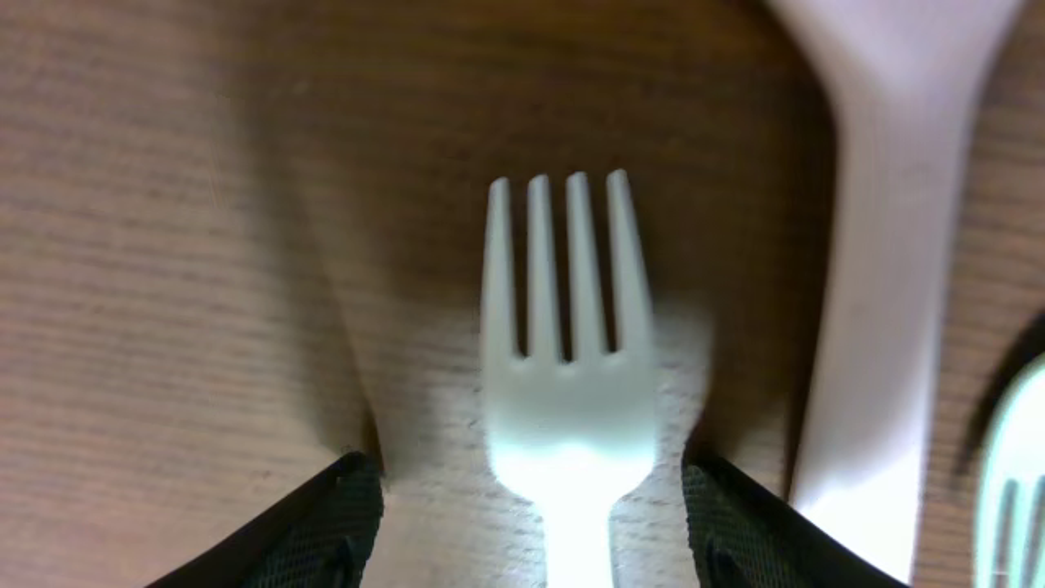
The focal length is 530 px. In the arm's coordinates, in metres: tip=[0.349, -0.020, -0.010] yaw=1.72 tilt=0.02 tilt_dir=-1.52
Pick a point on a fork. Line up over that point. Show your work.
Fork: pixel (572, 410)
Spot straight below the gripper: (519, 482)
Error right in the picture ~ 0.009 m
Error up in the picture ~ 0.018 m
Picture right, in the arm's axes = (cos(yaw), sin(yaw)) = (cos(1.72), sin(1.72)) = (-0.149, 0.989)
Picture up, in the arm's axes = (-sin(yaw), cos(yaw)) = (-0.989, -0.149)
Move = error right * picture right + error up * picture up = 0.009 * (-0.149, 0.989) + 0.018 * (-0.989, -0.149) = (-0.019, 0.006) m
Target = tip + move = (0.349, -0.020) + (-0.019, 0.006) = (0.330, -0.014) m
Distance to move = sqrt((-0.019)**2 + 0.006**2) = 0.01992 m
Already lined up (within 0.02 m)? 0.01992 < 0.02, so yes
